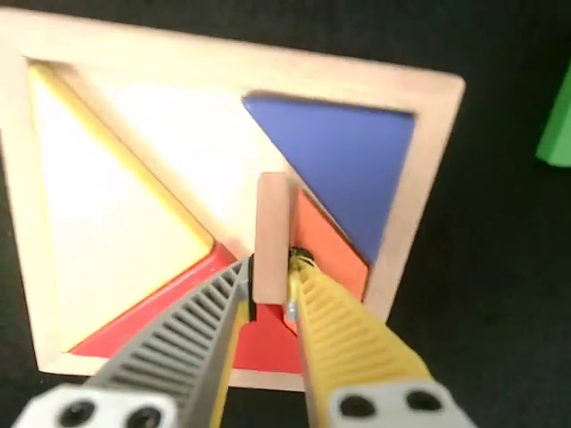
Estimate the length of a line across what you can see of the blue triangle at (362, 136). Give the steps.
True size ~ 3.2 cm
Edge pixels: (305, 182), (395, 111)
Size in the image = sqrt((395 - 305)**2 + (182 - 111)**2) = 115 px
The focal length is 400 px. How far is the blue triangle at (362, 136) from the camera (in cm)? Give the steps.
Depth = focal length * true size / size in the image = 400 * 3.2 / 115 = 11.1 cm
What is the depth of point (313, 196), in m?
0.127
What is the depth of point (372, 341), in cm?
9.0
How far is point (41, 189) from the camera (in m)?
0.120
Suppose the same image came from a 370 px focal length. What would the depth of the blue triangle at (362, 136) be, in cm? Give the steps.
Depth = focal length * true size / size in the image = 370 * 3.2 / 115 = 10.3 cm
